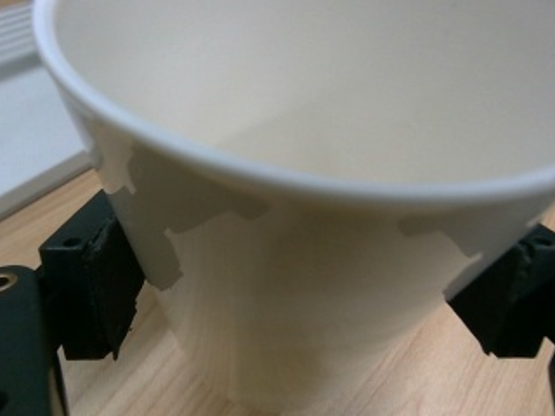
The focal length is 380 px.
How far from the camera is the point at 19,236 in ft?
0.52

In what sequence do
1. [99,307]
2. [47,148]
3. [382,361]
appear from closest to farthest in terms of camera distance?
[99,307]
[382,361]
[47,148]

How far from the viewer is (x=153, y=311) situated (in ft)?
0.48

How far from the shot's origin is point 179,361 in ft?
0.45

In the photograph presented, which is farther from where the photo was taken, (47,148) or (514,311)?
(47,148)

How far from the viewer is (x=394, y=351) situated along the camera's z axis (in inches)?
6.02

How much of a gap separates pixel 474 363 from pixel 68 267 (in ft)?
0.51

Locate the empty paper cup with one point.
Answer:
[326,174]

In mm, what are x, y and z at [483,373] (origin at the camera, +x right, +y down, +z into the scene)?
(82, 66, 153)

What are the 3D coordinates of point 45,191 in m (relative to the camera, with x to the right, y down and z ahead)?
(-0.109, -0.008, 0.172)

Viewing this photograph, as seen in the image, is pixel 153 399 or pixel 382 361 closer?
pixel 153 399

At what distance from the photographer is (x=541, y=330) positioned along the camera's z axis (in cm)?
7.9

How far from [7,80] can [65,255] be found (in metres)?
0.19

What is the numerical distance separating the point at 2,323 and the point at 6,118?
168 mm

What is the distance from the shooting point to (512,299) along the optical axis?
0.249 feet

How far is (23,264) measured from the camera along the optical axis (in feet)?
0.50

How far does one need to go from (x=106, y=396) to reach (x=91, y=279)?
3.20 inches

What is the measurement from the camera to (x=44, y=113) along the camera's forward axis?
0.615 ft
